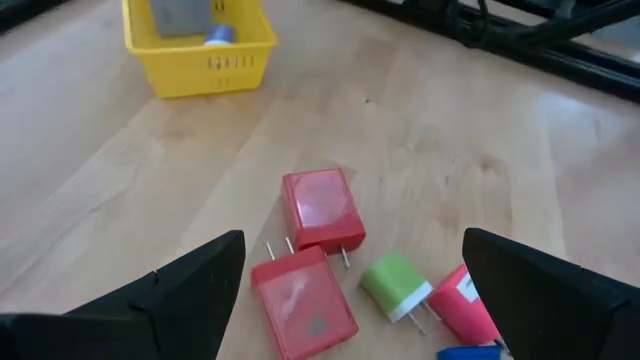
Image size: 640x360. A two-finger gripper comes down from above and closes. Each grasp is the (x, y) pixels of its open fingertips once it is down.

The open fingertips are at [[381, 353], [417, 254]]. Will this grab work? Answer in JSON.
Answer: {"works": true}

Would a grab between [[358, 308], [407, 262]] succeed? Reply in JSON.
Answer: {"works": true}

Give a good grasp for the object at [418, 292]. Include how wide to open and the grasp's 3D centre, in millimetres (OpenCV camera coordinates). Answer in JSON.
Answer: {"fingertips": [[361, 254], [417, 333]], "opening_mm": 60, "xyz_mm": [43, 71, 212]}

